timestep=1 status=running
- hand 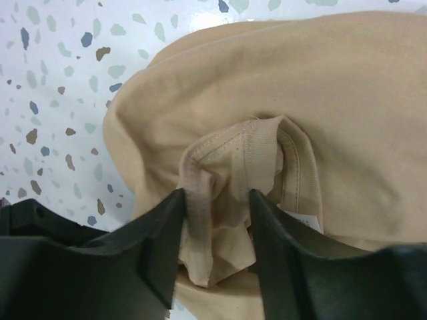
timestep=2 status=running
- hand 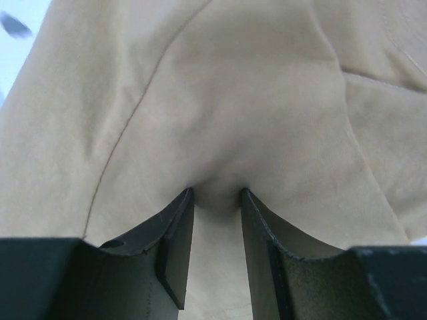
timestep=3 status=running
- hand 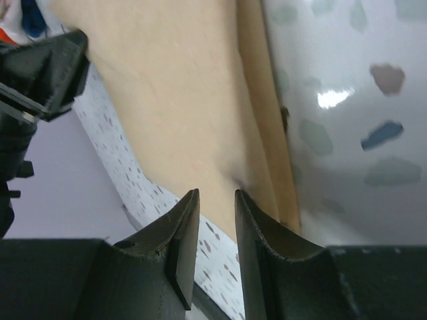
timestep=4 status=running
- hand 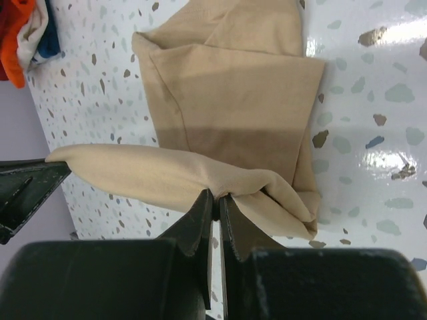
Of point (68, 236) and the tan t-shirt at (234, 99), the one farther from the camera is point (68, 236).
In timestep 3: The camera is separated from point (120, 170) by 56.3cm.
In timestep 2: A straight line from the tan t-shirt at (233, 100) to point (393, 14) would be 8.2cm long.
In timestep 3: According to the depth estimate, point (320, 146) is 11.2cm from the camera.
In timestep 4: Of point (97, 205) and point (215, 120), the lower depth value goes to point (215, 120).
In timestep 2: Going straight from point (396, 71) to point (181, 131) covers 11.3cm.
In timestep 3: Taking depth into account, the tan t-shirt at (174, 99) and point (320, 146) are 10.0cm apart.
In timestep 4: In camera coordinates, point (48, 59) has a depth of 54.1cm.
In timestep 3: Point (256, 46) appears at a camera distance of 10.5cm.
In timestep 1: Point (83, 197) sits 30.2cm from the camera.
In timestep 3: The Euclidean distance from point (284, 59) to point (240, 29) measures 2.1cm.
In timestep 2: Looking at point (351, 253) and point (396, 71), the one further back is point (396, 71).
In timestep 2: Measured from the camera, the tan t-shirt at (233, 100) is 14.0cm away.
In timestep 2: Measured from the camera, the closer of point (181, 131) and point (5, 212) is point (181, 131).
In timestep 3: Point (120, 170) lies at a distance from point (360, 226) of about 52.5cm.
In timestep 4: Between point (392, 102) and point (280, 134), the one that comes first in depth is point (392, 102).
